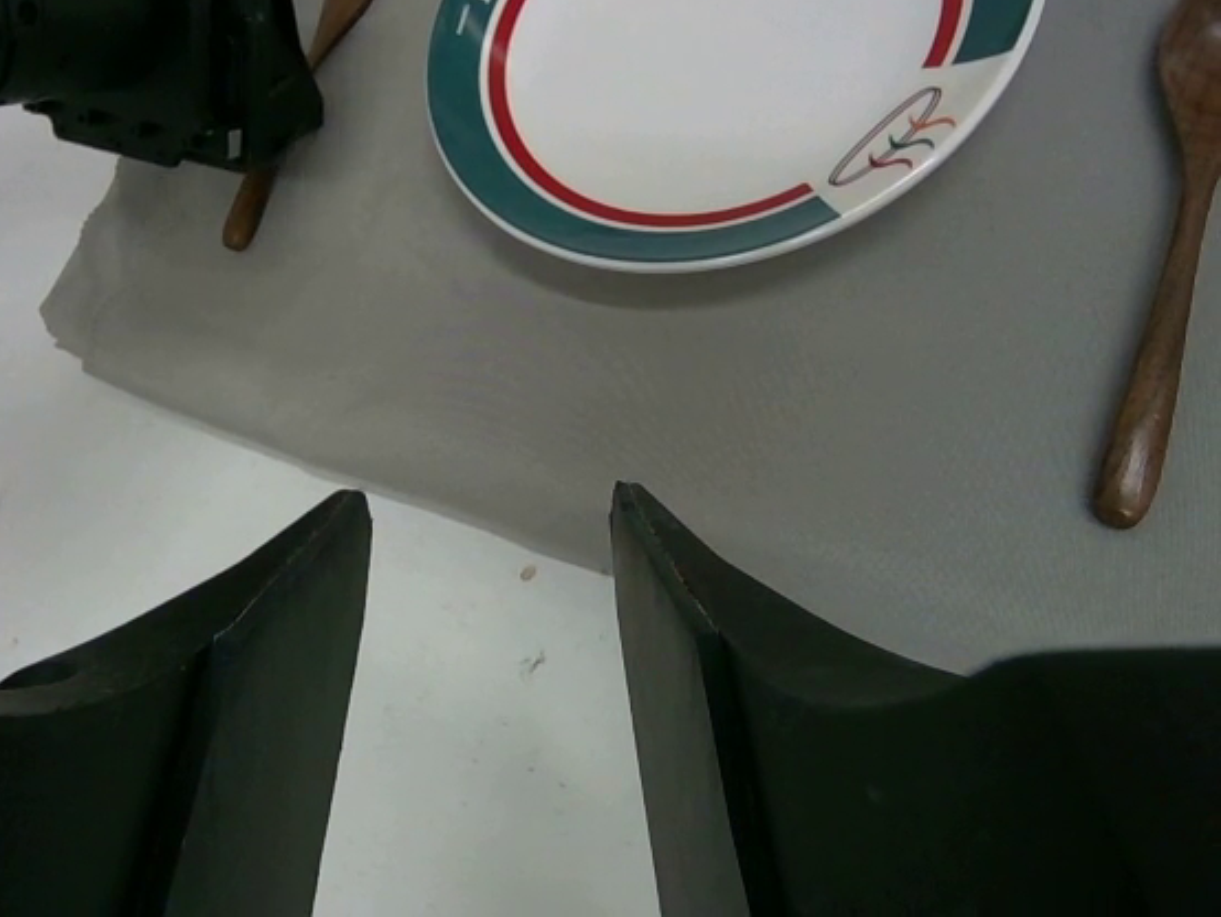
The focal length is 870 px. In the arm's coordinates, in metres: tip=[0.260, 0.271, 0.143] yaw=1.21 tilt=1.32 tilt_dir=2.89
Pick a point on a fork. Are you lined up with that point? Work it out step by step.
Fork: pixel (329, 25)
Going straight down, the gripper lands at: (663, 618)
Gap right in the picture ≈ -0.120 m
Gap up in the picture ≈ 0.255 m
Picture right, in the arm's axes = (cos(yaw), sin(yaw)) = (cos(1.21), sin(1.21)) = (0.353, 0.936)
Picture up, in the arm's axes = (-sin(yaw), cos(yaw)) = (-0.936, 0.353)
Move = gap right · picture right + gap up · picture up = -0.120 · (0.353, 0.936) + 0.255 · (-0.936, 0.353) = (-0.281, -0.022) m
New position = tip + move = (0.260, 0.271) + (-0.281, -0.022) = (-0.021, 0.249) m
Distance to move = √((-0.281)² + (-0.022)²) = 0.282 m
Lined up (within 0.02 m)? 0.282 ≥ 0.02, so no
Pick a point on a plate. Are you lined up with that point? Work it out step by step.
Plate: pixel (737, 47)
Going straight down, the gripper lands at: (663, 618)
Gap right in the picture ≈ 0.045 m
Gap up in the picture ≈ 0.183 m
Picture right, in the arm's axes = (cos(yaw), sin(yaw)) = (cos(1.21), sin(1.21)) = (0.353, 0.936)
Picture up, in the arm's axes = (-sin(yaw), cos(yaw)) = (-0.936, 0.353)
Move = gap right · picture right + gap up · picture up = 0.045 · (0.353, 0.936) + 0.183 · (-0.936, 0.353) = (-0.155, 0.107) m
New position = tip + move = (0.260, 0.271) + (-0.155, 0.107) = (0.105, 0.378) m
Distance to move = √((-0.155)² + 0.107²) = 0.188 m
Lined up (within 0.02 m)? 0.188 ≥ 0.02, so no
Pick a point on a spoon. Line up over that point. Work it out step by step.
Spoon: pixel (1169, 281)
Going straight down, the gripper lands at: (663, 618)
Gap right in the picture ≈ 0.141 m
Gap up in the picture ≈ 0.071 m
Picture right, in the arm's axes = (cos(yaw), sin(yaw)) = (cos(1.21), sin(1.21)) = (0.353, 0.936)
Picture up, in the arm's axes = (-sin(yaw), cos(yaw)) = (-0.936, 0.353)
Move = gap right · picture right + gap up · picture up = 0.141 · (0.353, 0.936) + 0.071 · (-0.936, 0.353) = (-0.017, 0.157) m
New position = tip + move = (0.260, 0.271) + (-0.017, 0.157) = (0.243, 0.428) m
Distance to move = √((-0.017)² + 0.157²) = 0.158 m
Lined up to begin with (within 0.02 m)? 0.158 ≥ 0.02, so no
